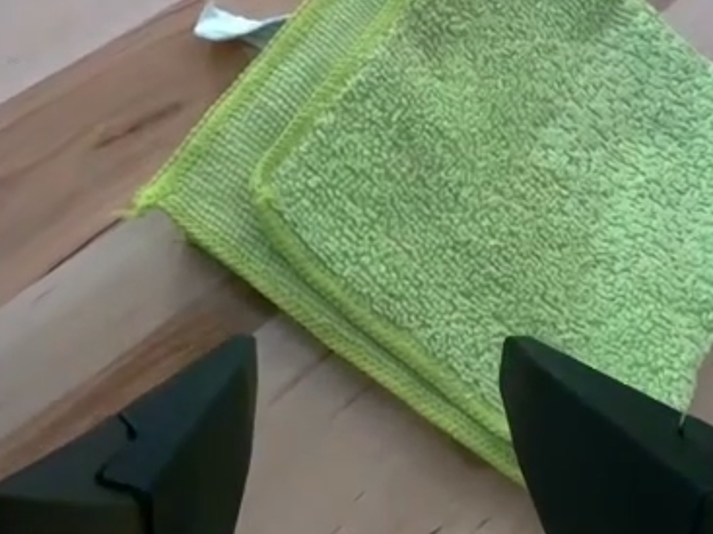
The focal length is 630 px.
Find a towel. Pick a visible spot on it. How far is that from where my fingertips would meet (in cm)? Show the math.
Where the fingertips would meet: at (391, 367), depth ≈ 11.0 cm
Towel: at (476, 171), depth ≈ 17.8 cm
Ahead = object depth - fingertip depth = 17.8 - 11.0 = 6.8 cm
Right of the fingertips ≈ 3.1 cm
Down from the fingertips ≈ -4.3 cm
Total distance = √(ahead² + right² + down²) = √(6.8² + 3.1² + (-4.3)²) = 8.6 cm
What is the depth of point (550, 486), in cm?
8.9
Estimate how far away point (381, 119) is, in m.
0.17
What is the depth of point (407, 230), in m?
0.17
